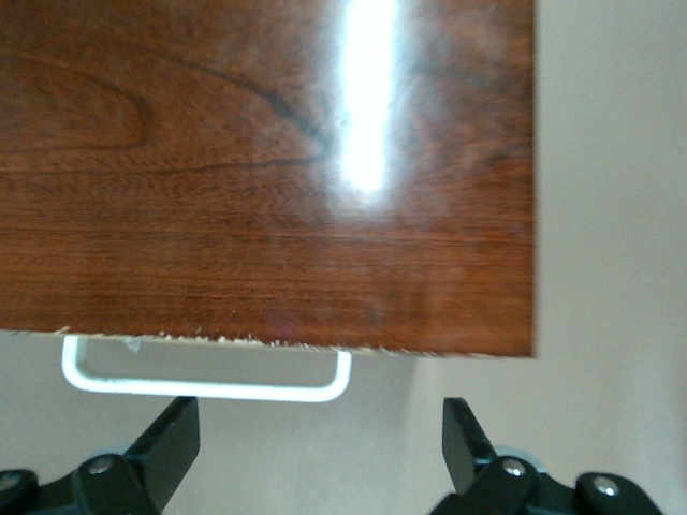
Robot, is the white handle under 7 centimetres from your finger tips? No.
